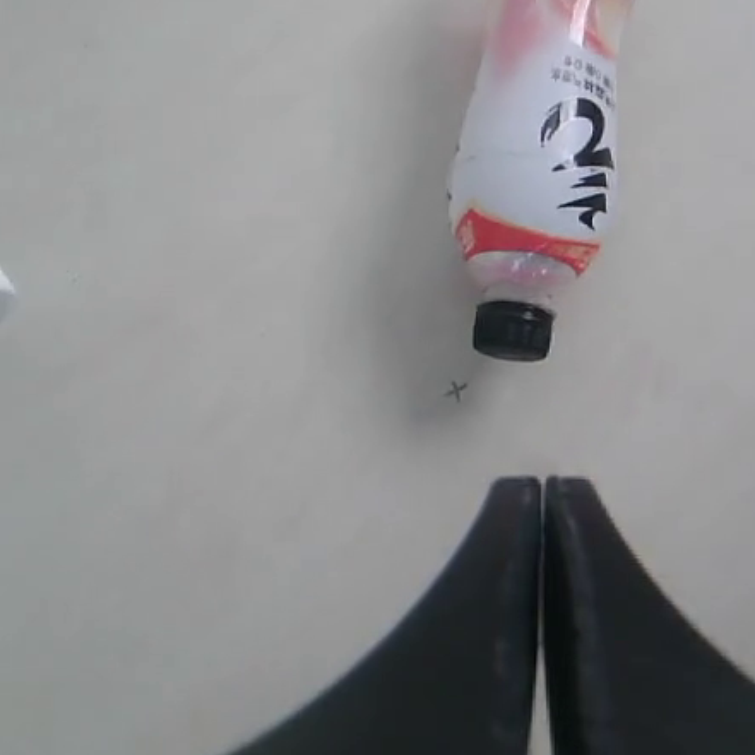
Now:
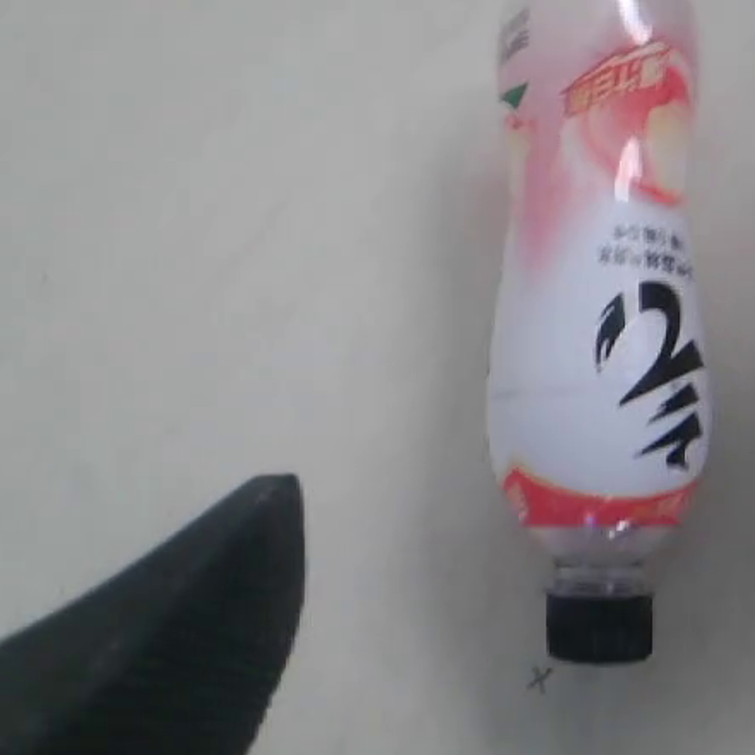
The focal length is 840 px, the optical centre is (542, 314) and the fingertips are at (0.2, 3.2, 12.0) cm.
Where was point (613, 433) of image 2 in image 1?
[546, 188]
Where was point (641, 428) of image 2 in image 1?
[565, 189]
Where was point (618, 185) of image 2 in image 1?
[572, 29]
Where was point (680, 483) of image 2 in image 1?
[587, 238]
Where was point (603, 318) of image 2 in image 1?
[549, 114]
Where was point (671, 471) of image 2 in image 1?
[582, 226]
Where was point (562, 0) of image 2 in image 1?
out of view
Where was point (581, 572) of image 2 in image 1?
[506, 293]
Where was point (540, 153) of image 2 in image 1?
[517, 1]
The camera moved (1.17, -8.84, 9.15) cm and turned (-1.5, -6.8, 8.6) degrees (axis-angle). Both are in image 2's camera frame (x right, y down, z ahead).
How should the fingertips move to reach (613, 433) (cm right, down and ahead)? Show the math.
In image 1: (546, 188)
Lens distortion: small
Without the rotation = (546, 188) rotated by (1.5, 6.8, -8.6) degrees = (625, 158)
Shift in y = 158 - 433 = -275 px
Pixels from centre = 158 - 314 = -156 px
Depth = (focal length * move down - pixels from centre * move ahead) / shift = (840 * (-8.84) - (-156) * 9.15) / (-275) = (-7425.6 - (-1427.4)) / (-275) = -5998.2 / (-275) = 21.8 cm
Right of the camera = (x - centre x) * depth / focal length = (613 - 542) * 21.8 / 840 = 1.8 cm
Down from the camera = (y - centre y) * depth / focal length = (433 - 314) * 21.8 / 840 = 3.1 cm
Offset = (right, down, depth) - fingertips = (1.8, 3.1, 21.8) - (0.2, 3.2, 12.0) = (1.6, -0.1, 9.8) cm
Would the fingertips close on that exact spot? no
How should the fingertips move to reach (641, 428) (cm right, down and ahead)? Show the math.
In image 1: (565, 189)
Lens distortion: small
Without the rotation = (565, 189) rotated by (1.5, 6.8, -8.6) degrees = (645, 156)
Shift in y = 156 - 428 = -272 px
Pixels from centre = 156 - 314 = -158 px
Depth = (focal length * move down - pixels from centre * move ahead) / shift = (840 * (-8.84) - (-158) * 9.15) / (-272) = (-7425.6 - (-1445.7)) / (-272) = -5979.9 / (-272) = 22.0 cm
Right of the camera = (x - centre x) * depth / focal length = (641 - 542) * 22.0 / 840 = 2.6 cm
Down from the camera = (y - centre y) * depth / focal length = (428 - 314) * 22.0 / 840 = 3.0 cm
Offset = (right, down, depth) - fingertips = (2.6, 3.0, 22.0) - (0.2, 3.2, 12.0) = (2.4, -0.2, 10.0) cm
Would the fingertips close on that exact spot? no
